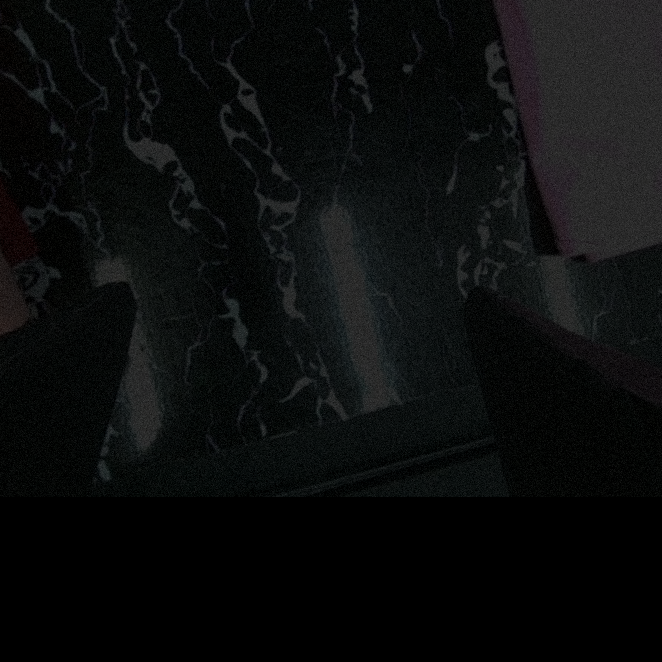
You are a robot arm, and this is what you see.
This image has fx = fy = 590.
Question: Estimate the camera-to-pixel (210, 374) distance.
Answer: ~33 cm.

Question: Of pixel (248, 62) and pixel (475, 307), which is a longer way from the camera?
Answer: Pixel (248, 62).

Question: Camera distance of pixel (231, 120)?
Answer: ~33 cm.

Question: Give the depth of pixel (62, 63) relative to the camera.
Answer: ~32 cm.

